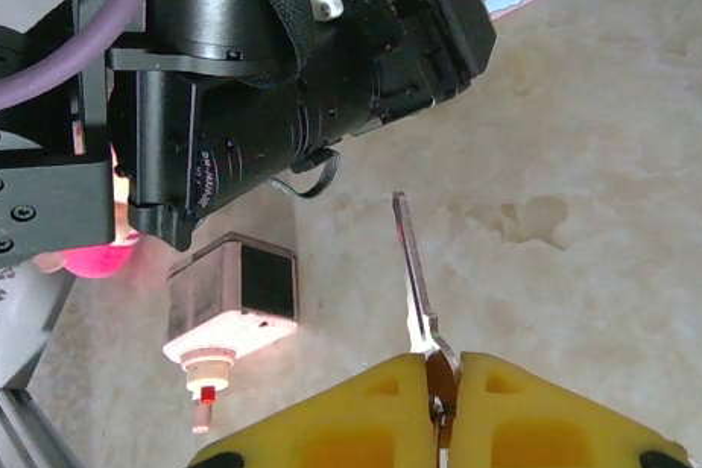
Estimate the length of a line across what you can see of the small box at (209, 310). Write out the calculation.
True size ≈ 7.5 cm
Endpoints: (170, 275), (254, 351)
Apparent size = √((254 − 170)² + (351 − 275)²) = 113 px
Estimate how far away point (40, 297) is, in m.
0.661
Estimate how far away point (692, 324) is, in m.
0.243
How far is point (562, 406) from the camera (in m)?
0.074
